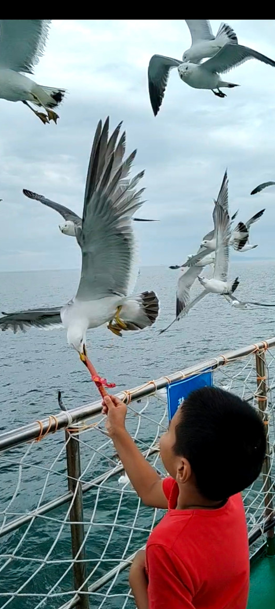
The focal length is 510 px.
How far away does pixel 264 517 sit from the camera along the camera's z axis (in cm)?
159

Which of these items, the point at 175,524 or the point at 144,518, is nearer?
the point at 175,524

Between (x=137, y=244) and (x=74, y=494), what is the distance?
941 millimetres

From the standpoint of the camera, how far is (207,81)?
3.17m

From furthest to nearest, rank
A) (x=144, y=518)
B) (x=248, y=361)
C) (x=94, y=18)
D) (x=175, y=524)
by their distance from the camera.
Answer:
(x=144, y=518) > (x=248, y=361) > (x=94, y=18) > (x=175, y=524)

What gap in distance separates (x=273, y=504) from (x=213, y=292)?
299 centimetres

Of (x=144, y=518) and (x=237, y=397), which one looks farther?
(x=144, y=518)

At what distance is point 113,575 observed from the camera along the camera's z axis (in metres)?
1.17

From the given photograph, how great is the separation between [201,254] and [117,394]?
363 cm

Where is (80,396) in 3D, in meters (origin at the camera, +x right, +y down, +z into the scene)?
(-1.06, 1.70, 9.49)

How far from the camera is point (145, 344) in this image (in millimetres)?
16589

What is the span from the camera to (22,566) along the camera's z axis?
3.10 metres

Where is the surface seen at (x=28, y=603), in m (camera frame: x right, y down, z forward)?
(-0.56, 1.53, 2.58)

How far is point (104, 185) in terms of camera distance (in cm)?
139

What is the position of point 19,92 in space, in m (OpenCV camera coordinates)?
(-0.50, -0.89, 2.18)

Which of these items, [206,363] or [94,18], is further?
[206,363]

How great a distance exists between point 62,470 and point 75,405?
3.61 m

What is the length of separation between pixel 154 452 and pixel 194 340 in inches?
573

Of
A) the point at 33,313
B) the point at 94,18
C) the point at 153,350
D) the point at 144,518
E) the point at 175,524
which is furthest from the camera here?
the point at 153,350

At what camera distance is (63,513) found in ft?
12.1

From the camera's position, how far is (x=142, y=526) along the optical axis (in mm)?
3198

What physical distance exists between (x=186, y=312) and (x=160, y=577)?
3.99 metres

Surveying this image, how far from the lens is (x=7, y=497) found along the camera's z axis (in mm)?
4783
